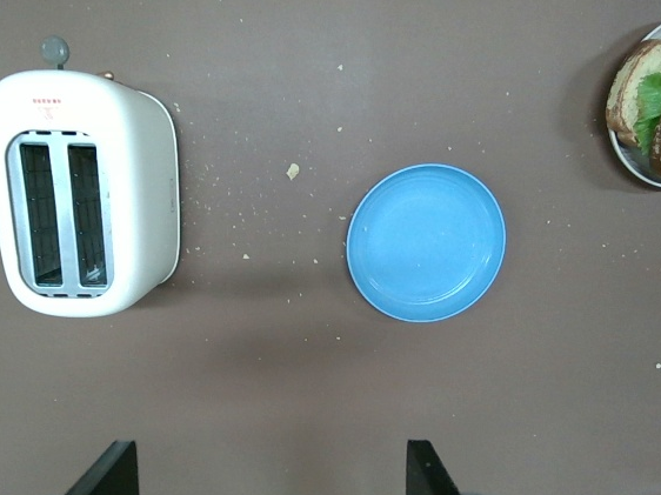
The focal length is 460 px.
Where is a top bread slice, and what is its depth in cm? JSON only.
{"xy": [653, 55], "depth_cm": 49.5}
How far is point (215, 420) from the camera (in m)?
0.64
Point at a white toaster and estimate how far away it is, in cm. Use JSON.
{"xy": [82, 164], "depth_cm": 42.1}
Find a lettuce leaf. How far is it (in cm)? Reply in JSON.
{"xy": [649, 113], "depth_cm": 50.4}
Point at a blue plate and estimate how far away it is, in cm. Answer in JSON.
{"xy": [425, 248], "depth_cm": 58.1}
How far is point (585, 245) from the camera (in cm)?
58.9
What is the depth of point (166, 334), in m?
0.61
